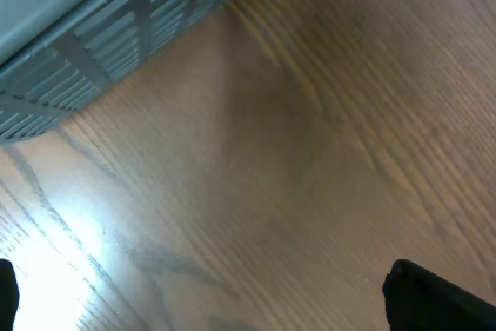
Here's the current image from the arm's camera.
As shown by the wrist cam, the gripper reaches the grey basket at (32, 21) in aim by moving up.
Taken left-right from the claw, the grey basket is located 3.5 centimeters to the left.
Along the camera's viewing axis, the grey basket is 8.2 centimeters out.
